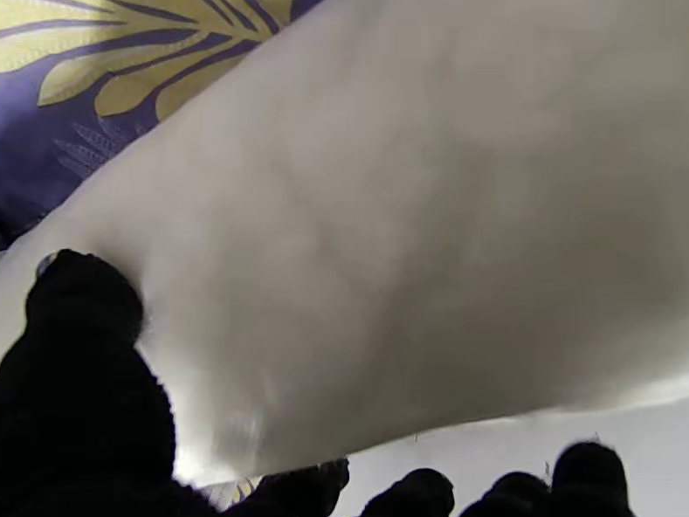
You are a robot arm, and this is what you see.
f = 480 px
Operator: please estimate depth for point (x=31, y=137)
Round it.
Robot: 6in
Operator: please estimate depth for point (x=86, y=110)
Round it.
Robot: 6in
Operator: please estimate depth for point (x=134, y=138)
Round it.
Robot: 6in
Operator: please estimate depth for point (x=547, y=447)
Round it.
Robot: 20in
